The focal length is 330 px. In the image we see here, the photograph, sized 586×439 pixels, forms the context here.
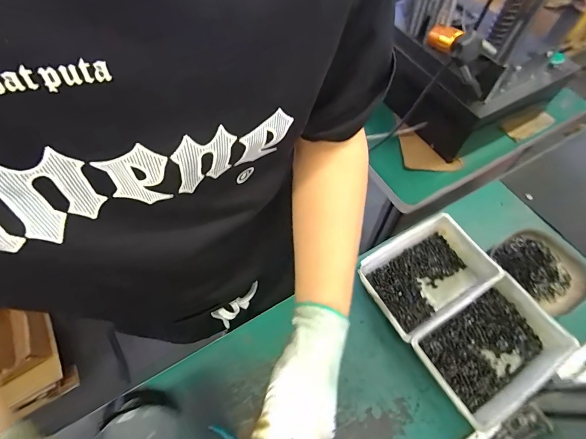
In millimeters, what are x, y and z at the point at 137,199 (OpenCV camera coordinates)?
(-108, -14, 227)

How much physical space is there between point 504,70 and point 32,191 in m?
0.65

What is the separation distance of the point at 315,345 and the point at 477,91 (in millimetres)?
530

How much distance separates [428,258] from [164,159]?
1.652ft

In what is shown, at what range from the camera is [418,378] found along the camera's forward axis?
1.621 feet

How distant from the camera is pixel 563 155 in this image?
78.5 centimetres

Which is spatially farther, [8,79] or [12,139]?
[12,139]

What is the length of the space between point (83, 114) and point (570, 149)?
980 millimetres

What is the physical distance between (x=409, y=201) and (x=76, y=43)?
1.987 feet

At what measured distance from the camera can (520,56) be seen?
553mm

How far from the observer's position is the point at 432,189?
2.157 ft

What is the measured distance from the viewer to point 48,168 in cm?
18.0

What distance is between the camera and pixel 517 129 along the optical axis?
2.416ft

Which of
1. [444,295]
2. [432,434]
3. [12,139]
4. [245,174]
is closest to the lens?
[12,139]

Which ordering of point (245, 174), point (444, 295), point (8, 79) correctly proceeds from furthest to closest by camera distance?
point (444, 295) → point (245, 174) → point (8, 79)

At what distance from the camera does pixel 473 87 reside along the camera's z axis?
565mm

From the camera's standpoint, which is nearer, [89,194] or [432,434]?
[89,194]

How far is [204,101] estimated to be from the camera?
17.9cm

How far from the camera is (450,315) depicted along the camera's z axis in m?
0.48

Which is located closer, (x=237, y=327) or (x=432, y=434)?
(x=432, y=434)

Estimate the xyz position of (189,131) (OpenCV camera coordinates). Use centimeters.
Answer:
(-5.9, -5.1, 18.7)

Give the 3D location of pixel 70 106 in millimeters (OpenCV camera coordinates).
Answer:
(-102, -52, 150)

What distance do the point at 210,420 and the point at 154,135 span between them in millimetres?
453
